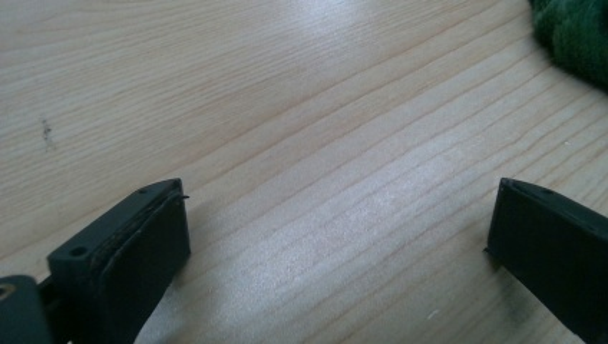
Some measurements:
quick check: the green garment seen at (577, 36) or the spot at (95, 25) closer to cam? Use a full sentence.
Comparing how far the green garment seen at (577, 36) and the spot at (95, 25) are from the camera, the nearer is the green garment seen at (577, 36).
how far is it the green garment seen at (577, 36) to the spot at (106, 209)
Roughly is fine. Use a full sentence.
Going straight from the green garment seen at (577, 36) to the spot at (106, 209) covers 180 millimetres.
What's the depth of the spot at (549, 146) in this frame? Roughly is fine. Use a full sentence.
The photo places the spot at (549, 146) at a depth of 110 millimetres.
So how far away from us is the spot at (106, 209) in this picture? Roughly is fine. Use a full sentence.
The spot at (106, 209) has a depth from the camera of 101 millimetres.
